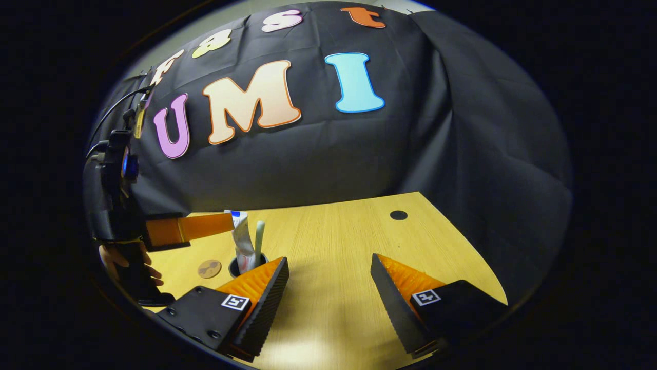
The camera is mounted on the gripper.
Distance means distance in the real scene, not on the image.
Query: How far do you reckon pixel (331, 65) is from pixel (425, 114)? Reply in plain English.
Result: About 0.389 m apart.
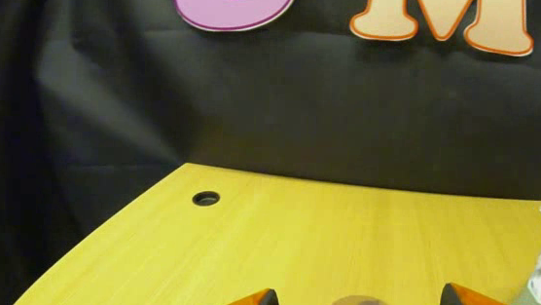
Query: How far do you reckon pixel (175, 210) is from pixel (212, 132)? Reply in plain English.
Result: About 0.203 m apart.
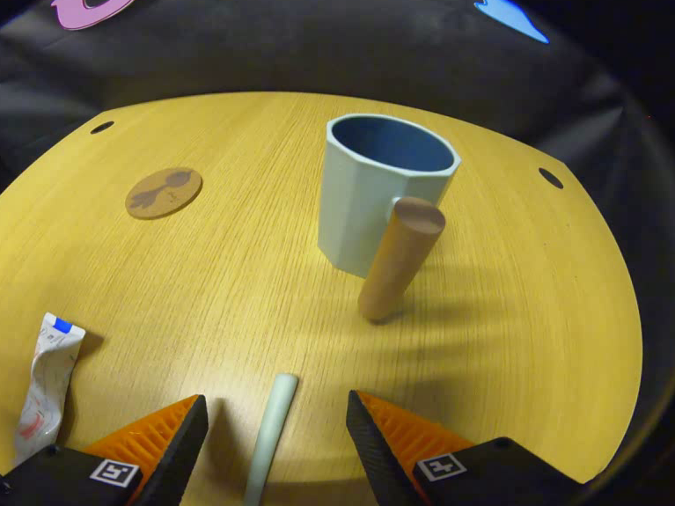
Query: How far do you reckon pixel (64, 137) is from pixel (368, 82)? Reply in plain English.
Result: About 0.685 m apart.
